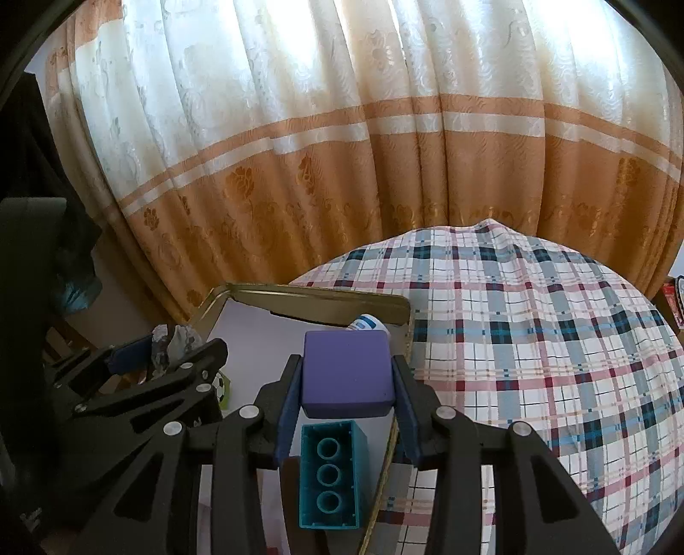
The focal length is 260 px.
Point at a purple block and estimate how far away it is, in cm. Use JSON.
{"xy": [347, 380], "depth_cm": 10.4}
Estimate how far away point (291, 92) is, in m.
0.385
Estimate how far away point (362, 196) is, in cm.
49.1
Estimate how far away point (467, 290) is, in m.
0.248
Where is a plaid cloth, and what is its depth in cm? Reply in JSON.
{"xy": [528, 330], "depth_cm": 20.1}
